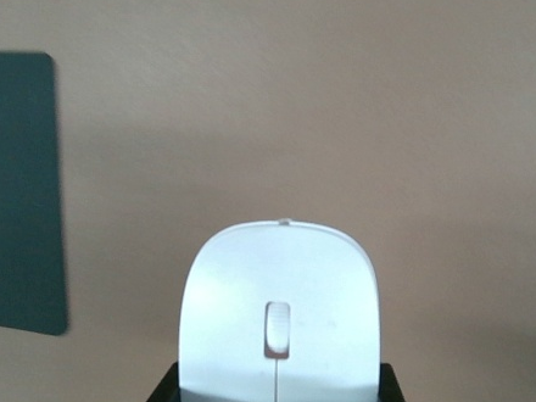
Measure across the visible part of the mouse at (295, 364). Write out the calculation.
Real size ≈ 5.6 cm
Edge pixels: (179, 364), (379, 364)
Apparent size = 379 - 179 = 200 px
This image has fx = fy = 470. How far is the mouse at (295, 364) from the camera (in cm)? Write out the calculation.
Depth = focal length * real size / apparent size = 470 * 5.6 / 200 = 13.2 cm
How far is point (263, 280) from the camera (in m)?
0.13
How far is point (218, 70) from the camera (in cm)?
30.0
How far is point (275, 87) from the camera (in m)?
0.29
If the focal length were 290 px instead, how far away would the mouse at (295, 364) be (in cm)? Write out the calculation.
Depth = focal length * real size / apparent size = 290 * 5.6 / 200 = 8.1 cm
